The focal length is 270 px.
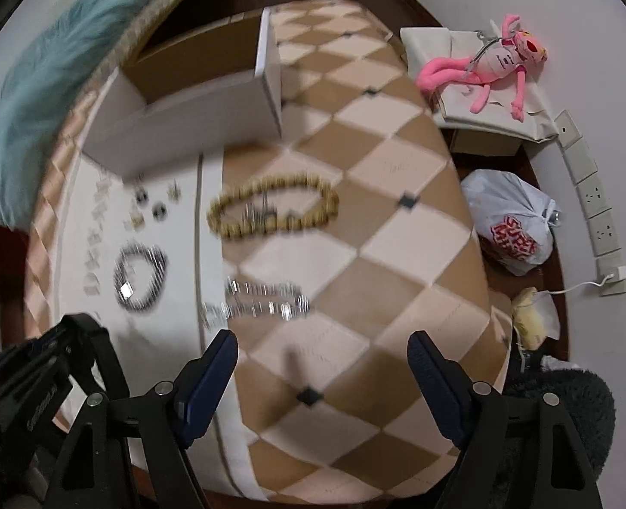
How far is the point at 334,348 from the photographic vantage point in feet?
0.52

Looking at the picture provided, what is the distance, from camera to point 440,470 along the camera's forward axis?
0.12 m

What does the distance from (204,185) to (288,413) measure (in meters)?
0.18

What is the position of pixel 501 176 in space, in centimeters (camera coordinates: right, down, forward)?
(44.7, -19.1, 49.6)

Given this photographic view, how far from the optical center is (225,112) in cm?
17.4

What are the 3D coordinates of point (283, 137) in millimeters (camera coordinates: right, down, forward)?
(-25, -96, 204)

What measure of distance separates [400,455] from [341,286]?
12.4 centimetres

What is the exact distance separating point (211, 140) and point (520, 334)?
2.305 ft

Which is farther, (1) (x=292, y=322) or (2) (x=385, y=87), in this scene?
(2) (x=385, y=87)

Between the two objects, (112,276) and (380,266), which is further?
(112,276)

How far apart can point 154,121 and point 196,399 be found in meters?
0.20

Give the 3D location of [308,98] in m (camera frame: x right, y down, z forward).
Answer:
(-0.005, -0.143, 0.213)

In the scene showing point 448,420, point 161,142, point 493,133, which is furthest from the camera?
point 493,133

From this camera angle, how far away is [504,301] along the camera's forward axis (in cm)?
21.8

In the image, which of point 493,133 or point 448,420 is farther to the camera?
point 493,133

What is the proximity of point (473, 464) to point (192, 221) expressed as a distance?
0.22m

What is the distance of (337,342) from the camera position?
0.520 ft

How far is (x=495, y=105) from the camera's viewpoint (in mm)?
473

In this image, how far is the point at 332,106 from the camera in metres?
0.21

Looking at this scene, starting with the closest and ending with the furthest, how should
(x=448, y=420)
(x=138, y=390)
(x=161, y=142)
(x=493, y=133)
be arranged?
(x=448, y=420) → (x=138, y=390) → (x=161, y=142) → (x=493, y=133)

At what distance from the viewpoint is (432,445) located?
0.13 m

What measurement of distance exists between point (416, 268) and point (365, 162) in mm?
87

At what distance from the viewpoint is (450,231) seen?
0.534ft
